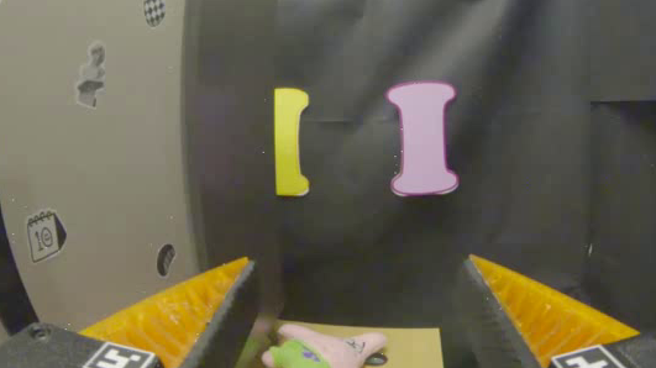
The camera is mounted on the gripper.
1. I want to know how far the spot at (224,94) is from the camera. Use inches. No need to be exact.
22 inches
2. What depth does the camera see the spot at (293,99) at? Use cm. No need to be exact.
101 centimeters
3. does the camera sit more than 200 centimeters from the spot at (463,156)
no
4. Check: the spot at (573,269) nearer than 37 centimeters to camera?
no
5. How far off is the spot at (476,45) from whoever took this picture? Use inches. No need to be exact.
32 inches
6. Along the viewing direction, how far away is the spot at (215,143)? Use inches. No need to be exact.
22 inches
